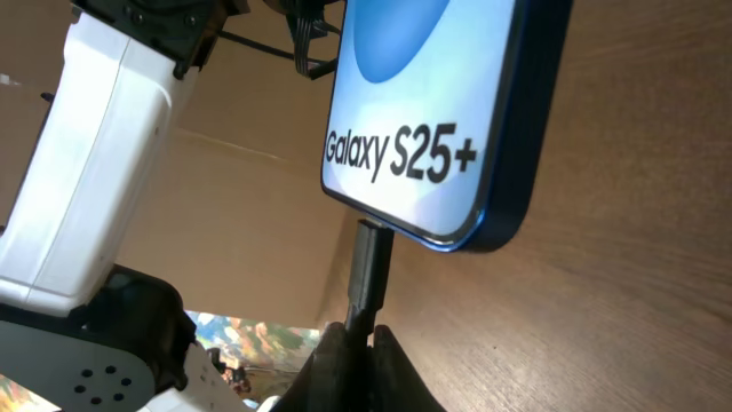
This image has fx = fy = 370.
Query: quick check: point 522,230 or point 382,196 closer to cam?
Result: point 382,196
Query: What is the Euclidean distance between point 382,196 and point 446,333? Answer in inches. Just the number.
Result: 15.9
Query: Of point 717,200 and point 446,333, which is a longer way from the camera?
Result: point 446,333
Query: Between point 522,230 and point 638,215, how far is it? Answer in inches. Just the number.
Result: 4.3
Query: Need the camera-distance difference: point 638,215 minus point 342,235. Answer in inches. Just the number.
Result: -26.5
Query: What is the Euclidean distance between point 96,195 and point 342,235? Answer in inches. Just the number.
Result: 28.5
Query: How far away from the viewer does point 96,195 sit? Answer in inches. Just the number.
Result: 8.7
